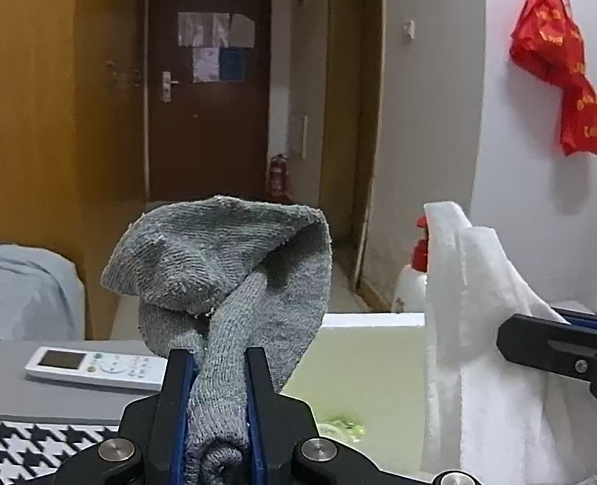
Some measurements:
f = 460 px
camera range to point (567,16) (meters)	1.23
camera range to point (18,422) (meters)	0.36
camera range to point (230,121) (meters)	3.75
